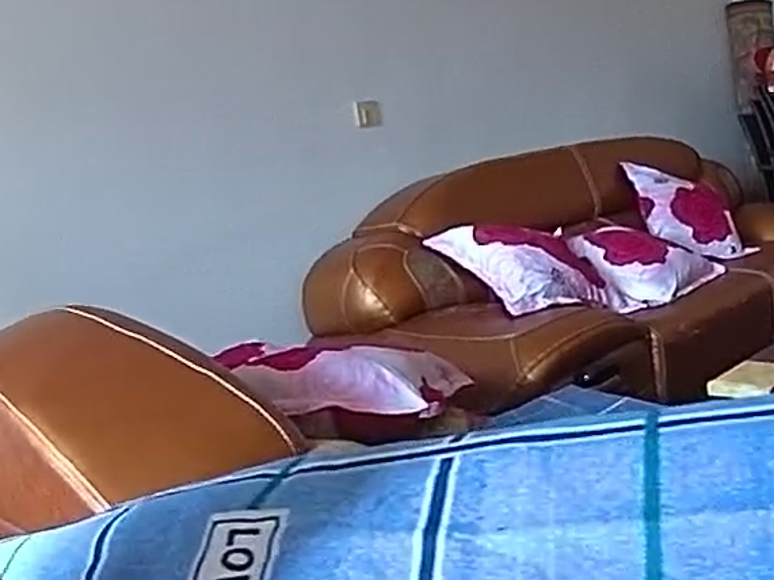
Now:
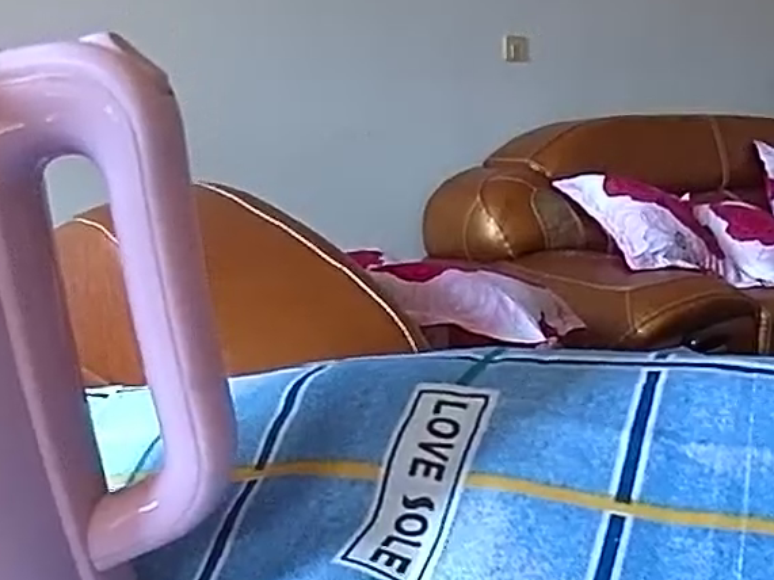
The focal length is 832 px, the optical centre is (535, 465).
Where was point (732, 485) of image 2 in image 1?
[536, 573]
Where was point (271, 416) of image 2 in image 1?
[83, 569]
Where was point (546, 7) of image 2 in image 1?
[392, 66]
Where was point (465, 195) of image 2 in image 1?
[338, 270]
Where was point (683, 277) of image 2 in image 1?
[567, 313]
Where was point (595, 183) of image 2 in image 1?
[465, 235]
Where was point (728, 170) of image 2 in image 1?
[598, 196]
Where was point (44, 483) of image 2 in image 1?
out of view
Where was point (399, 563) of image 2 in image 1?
out of view
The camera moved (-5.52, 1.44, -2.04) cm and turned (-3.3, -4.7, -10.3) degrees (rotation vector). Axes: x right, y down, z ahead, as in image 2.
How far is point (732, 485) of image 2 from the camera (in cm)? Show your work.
Same point in image 1: (536, 573)
Lens distortion: small
With the camera's turn undone = (536, 573) rotated by (3.3, 4.7, 10.3) degrees = (589, 530)
Shift in x = 589 − 732 = -143 px
Pixels from centre = 589 − 535 = 54 px
Depth = (focal length × move right − pixels from centre × move ahead) ÷ shift = (832 × (-5.52) − 54 × (-2.04)) ÷ (-143) = (-4592.64 − (-110.16)) ÷ (-143) = -4482.48 ÷ (-143) = 31.3 cm
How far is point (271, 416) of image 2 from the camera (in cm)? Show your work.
Same point in image 1: (83, 569)
Lens distortion: too large to triangulate
Estimated depth ≈ 35.7 cm
